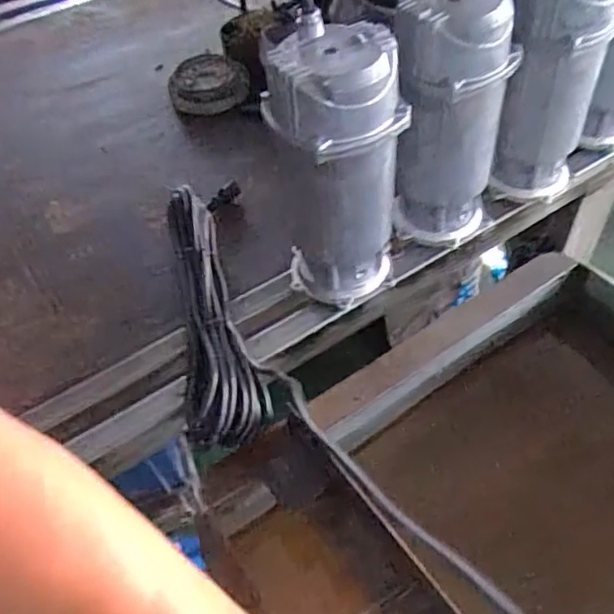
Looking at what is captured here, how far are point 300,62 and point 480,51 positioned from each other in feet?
0.647

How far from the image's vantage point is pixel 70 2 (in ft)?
4.616

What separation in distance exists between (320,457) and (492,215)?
47.0 centimetres

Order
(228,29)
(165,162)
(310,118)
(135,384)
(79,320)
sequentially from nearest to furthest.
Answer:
(310,118)
(135,384)
(79,320)
(165,162)
(228,29)

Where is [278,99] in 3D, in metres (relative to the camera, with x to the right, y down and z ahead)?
(-0.027, -0.195, 0.596)

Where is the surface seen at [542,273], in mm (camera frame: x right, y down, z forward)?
(306, -44, 799)

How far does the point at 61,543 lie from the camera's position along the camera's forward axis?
30.3cm

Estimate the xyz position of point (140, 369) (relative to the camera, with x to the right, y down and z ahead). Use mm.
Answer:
(-195, 74, 745)

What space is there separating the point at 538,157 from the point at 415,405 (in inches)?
14.40

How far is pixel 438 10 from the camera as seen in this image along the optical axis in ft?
2.112

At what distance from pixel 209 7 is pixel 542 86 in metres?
0.808

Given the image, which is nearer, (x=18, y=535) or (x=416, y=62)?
(x=18, y=535)

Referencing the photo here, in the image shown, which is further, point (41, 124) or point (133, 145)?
point (41, 124)

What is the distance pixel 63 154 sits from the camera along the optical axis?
104.0cm

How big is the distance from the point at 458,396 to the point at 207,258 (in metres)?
0.365

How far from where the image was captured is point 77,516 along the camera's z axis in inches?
12.16

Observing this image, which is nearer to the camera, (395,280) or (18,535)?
(18,535)

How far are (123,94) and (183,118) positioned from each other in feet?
0.402

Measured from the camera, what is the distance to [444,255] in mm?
827

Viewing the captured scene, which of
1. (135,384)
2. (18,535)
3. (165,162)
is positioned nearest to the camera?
(18,535)

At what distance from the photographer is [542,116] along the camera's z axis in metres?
0.768

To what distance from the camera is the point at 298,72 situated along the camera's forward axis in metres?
0.577

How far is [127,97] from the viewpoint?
116.3 cm
